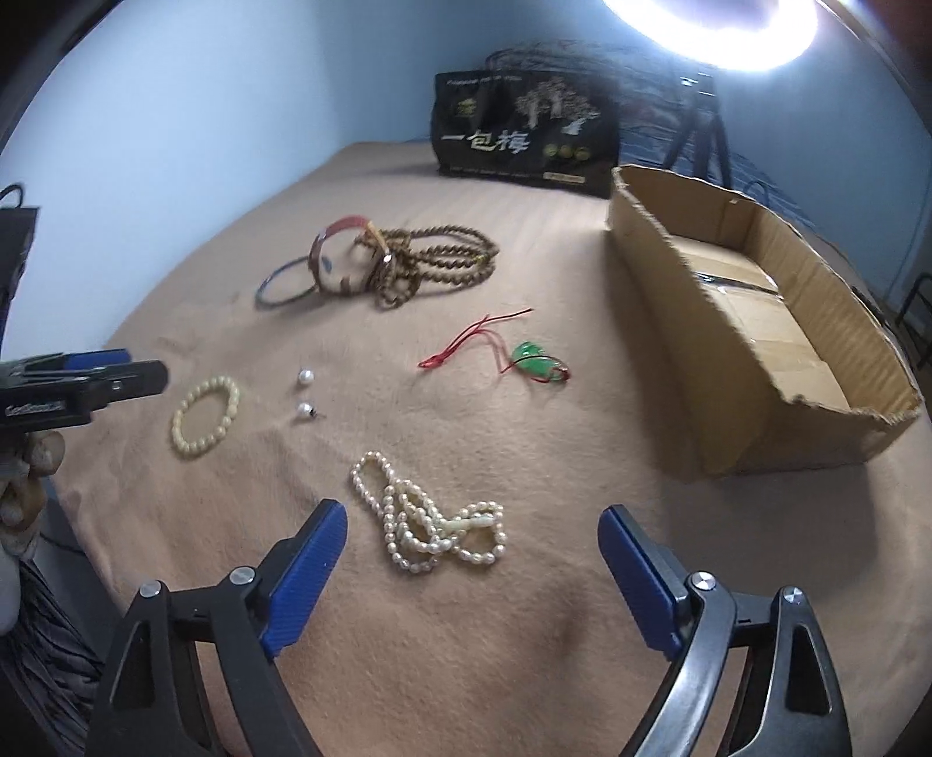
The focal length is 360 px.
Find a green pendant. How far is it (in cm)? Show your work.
Position in the image: (545, 369)
Edges: (513, 350), (565, 376)
Span in pixels = √((565 - 513)² + (376 - 350)²) = 58 px
True span ≈ 3.1 cm
Distance = focal length × true span / span in pixels = 360 × 3.1 / 58 = 19.2 cm
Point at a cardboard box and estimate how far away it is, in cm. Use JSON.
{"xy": [726, 326], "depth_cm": 10.6}
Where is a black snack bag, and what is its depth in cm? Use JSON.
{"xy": [529, 127], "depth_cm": 32.2}
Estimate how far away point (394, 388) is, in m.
0.184
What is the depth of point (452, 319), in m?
0.213
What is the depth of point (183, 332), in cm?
24.6
